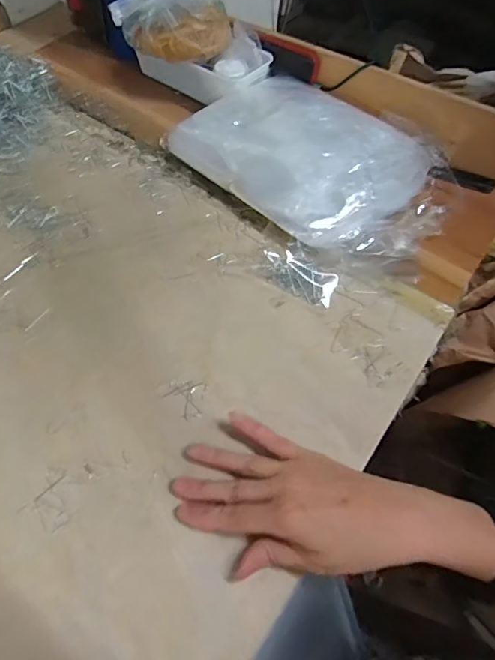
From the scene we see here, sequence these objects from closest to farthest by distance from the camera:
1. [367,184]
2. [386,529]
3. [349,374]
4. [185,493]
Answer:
[386,529], [185,493], [349,374], [367,184]

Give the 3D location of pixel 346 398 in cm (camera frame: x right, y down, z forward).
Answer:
(8.6, 5.8, 45.1)

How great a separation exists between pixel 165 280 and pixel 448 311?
283mm

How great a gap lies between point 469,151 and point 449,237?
122mm

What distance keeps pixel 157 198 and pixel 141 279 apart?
0.12 metres

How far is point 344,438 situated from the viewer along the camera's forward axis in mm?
430

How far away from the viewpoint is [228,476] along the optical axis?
15.17 inches

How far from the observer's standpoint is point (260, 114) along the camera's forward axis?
55.4 cm

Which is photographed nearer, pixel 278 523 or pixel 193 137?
pixel 278 523

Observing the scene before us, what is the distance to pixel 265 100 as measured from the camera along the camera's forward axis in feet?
1.86

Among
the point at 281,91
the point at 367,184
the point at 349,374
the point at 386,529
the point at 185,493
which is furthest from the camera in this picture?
the point at 281,91

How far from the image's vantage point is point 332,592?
0.41 metres

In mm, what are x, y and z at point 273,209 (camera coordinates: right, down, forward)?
(27, -133, 516)

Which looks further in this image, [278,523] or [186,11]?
[186,11]

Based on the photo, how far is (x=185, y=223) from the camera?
53.7 centimetres

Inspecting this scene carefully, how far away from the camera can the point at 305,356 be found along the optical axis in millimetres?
467

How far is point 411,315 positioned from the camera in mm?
494

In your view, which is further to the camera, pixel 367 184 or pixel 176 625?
pixel 367 184

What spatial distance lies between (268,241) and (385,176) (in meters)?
0.14

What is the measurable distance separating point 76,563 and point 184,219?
0.35 metres

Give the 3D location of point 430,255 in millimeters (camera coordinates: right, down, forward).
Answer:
(192, -82, 529)

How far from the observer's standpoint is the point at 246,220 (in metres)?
0.54

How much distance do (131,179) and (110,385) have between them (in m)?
0.27
